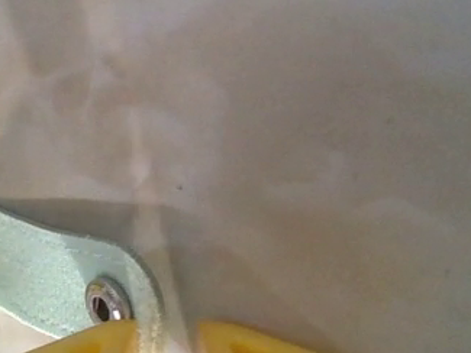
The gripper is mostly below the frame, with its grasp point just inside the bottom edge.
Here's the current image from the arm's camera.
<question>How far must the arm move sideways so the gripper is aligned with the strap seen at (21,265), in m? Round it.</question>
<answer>It comes to 0.03 m left.</answer>
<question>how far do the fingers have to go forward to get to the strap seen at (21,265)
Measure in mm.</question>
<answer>Still 25 mm.</answer>
